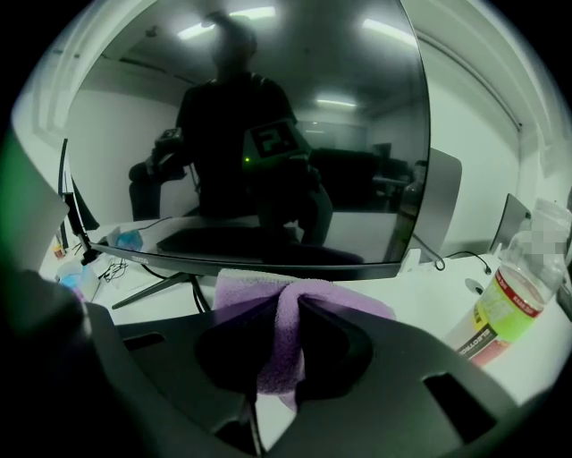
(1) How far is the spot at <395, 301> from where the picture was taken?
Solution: 8.1 inches
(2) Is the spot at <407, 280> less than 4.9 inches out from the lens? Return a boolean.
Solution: false
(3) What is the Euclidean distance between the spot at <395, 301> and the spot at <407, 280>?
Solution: 3.3 inches
